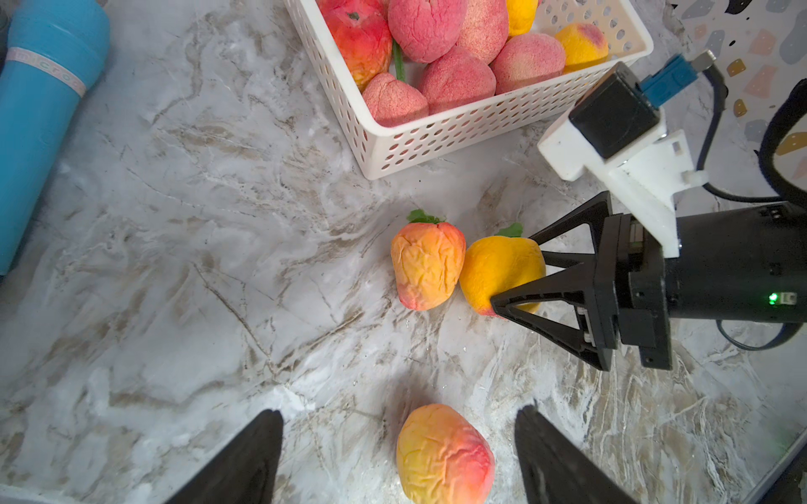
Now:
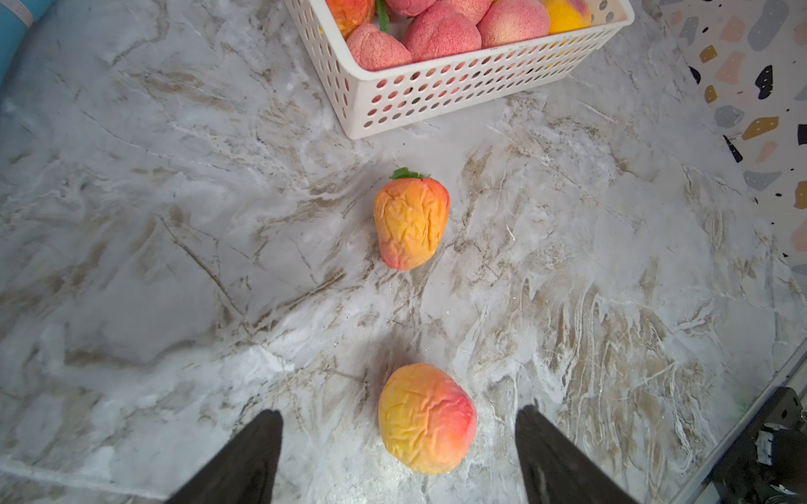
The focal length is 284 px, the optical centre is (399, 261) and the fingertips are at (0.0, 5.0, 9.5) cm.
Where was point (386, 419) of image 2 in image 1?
[404, 463]
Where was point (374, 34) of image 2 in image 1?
[391, 84]
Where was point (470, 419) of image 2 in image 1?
[488, 469]
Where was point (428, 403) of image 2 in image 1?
[445, 452]
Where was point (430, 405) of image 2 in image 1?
[447, 454]
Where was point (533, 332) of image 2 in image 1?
[551, 367]
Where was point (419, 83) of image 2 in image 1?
[434, 130]
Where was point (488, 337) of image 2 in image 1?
[506, 373]
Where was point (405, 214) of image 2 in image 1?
[422, 260]
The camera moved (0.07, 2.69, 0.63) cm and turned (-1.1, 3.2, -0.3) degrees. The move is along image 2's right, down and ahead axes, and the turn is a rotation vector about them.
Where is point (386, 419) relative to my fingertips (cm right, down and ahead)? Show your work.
In image 1: (404, 463)
Lens distortion: small, but non-square pixels can throw off triangulation
Depth ≈ 18.8 cm
Right of the camera ≈ -0.9 cm
Down from the camera ≈ 9.7 cm
From the fingertips = (right, down, depth) - fingertips = (-0.9, 9.7, 18.8) - (0.0, 5.0, 9.5) = (-0.9, 4.7, 9.3) cm
If I closed now, would that point be between the fingertips? no
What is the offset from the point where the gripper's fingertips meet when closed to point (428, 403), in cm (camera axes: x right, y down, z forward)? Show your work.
In image 1: (445, 452)
Lens distortion: small, but non-square pixels can throw off triangulation
Depth ≈ 17.8 cm
Right of the camera ≈ 1.8 cm
Down from the camera ≈ 8.3 cm
From the fingertips = (right, down, depth) - fingertips = (1.8, 8.3, 17.8) - (0.0, 5.0, 9.5) = (1.8, 3.3, 8.3) cm
If I closed now, would that point be between the fingertips? no
